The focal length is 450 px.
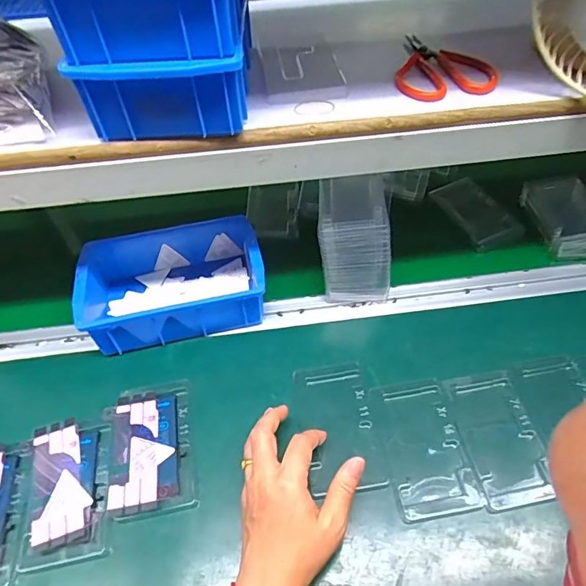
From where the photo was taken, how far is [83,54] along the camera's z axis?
325mm

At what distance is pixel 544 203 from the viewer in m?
0.693

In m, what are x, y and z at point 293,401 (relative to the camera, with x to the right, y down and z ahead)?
(0.001, 0.112, 0.469)

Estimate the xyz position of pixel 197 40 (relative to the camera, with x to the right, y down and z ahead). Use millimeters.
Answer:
(-66, -177, 319)

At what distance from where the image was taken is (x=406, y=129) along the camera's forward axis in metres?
0.399

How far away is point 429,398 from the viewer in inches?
18.12

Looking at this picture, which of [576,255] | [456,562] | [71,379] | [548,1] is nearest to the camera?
[456,562]

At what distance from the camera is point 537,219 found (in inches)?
27.33

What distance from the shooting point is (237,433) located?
1.488 ft

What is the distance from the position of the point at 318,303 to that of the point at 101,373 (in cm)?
26.3

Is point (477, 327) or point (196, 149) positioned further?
point (477, 327)

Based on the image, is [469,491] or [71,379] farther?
[71,379]

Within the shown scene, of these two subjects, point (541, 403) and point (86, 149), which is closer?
point (86, 149)

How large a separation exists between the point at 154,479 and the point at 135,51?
358mm

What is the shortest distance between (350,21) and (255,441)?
20.67 inches

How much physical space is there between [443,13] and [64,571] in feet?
2.391

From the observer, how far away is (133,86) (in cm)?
34.1

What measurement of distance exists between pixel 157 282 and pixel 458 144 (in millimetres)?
382

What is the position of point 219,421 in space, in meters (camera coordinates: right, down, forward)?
(-0.075, 0.130, 0.463)

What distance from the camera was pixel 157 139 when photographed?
1.248 ft

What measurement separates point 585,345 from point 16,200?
58.6cm

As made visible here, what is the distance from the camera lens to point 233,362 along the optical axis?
49.7 centimetres

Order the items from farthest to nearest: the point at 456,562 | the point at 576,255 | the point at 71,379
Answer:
the point at 576,255, the point at 71,379, the point at 456,562
